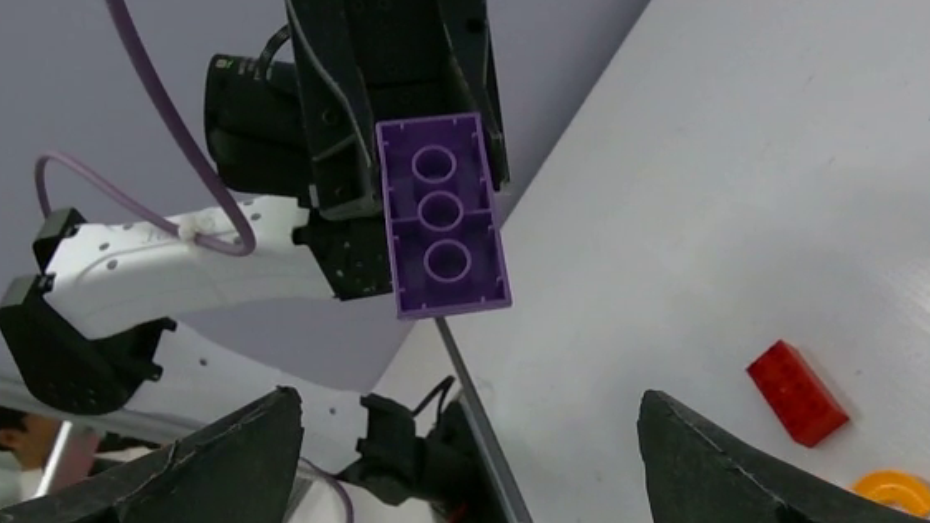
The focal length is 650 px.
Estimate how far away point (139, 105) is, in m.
0.679
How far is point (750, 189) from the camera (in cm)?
51.7
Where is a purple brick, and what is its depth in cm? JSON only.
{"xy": [447, 257], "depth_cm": 18.7}
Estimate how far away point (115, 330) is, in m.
0.438
